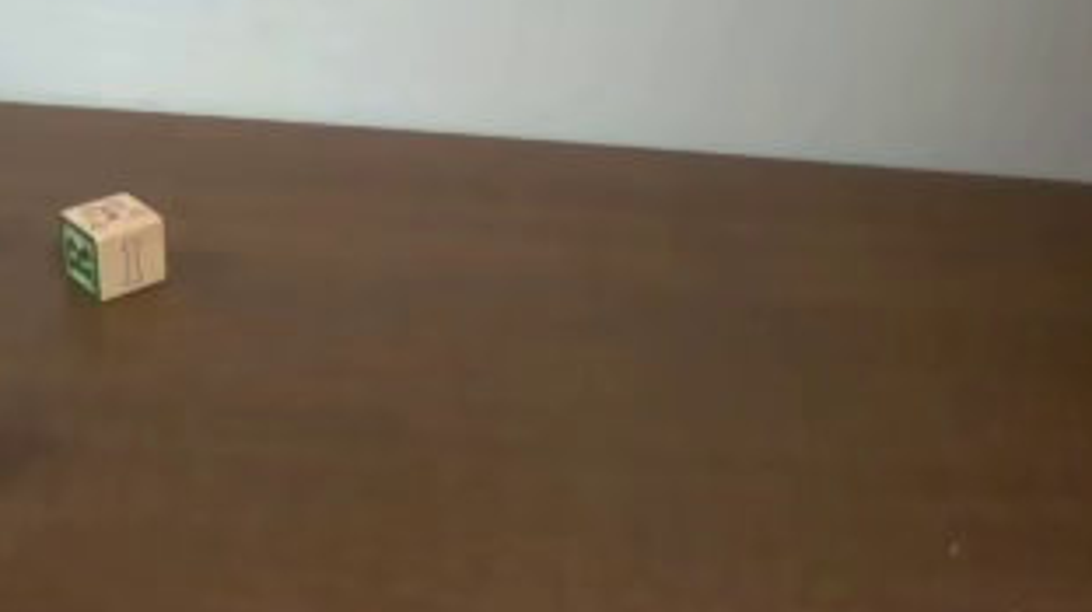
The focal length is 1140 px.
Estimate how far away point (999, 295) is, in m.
0.504
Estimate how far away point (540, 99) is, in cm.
61.2
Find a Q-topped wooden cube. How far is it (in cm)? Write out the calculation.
Pixel: (110, 229)
Opposite edges: (64, 260), (162, 233)
Apparent span = sqrt((162 - 64)**2 + (260 - 233)**2) = 102 px
True span ~ 4.1 cm
Distance = focal length * true span / apparent span = 1140 * 4.1 / 102 = 45.8 cm
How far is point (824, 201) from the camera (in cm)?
57.8
